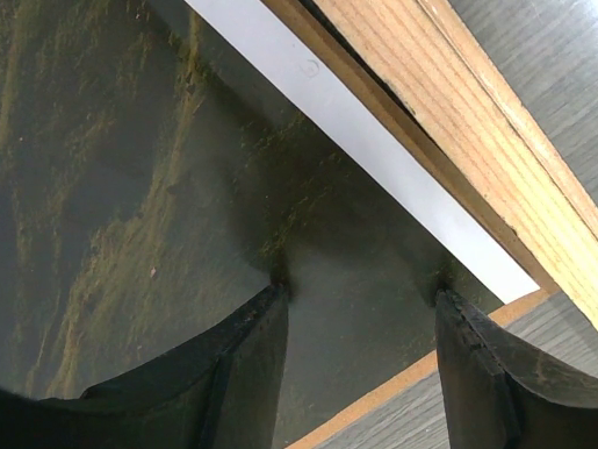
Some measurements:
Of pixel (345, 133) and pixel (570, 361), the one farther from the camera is pixel (570, 361).
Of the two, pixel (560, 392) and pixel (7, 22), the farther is pixel (7, 22).
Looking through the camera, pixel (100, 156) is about 135 millimetres away.
